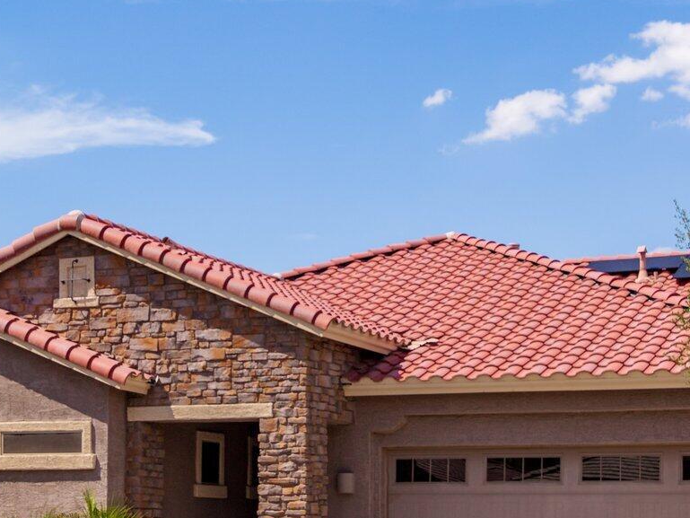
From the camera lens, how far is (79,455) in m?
19.7

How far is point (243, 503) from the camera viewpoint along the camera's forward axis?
2362 centimetres

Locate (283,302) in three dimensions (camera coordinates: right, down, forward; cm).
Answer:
(-76, 53, 1943)

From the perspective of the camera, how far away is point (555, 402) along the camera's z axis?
19764 millimetres

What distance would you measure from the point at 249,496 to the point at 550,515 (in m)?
5.43

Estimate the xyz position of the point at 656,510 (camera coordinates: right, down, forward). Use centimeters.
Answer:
(370, 301, 1947)

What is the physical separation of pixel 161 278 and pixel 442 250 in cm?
601

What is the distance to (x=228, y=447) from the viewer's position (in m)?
23.3

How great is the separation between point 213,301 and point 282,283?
2.92m

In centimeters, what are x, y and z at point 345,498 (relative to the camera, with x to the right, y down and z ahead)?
(-1, 307, 2050)

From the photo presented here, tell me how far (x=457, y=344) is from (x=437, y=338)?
1.59ft

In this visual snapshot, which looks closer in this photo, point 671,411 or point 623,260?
point 671,411

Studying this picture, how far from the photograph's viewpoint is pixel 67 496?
64.9ft

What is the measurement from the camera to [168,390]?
20.3 meters

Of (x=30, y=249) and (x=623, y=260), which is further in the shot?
(x=623, y=260)

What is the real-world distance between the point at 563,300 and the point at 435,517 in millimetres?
3697

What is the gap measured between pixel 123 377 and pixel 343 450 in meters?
3.05

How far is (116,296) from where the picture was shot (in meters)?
20.9

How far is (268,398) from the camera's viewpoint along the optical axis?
1972 centimetres

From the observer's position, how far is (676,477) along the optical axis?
1943 centimetres
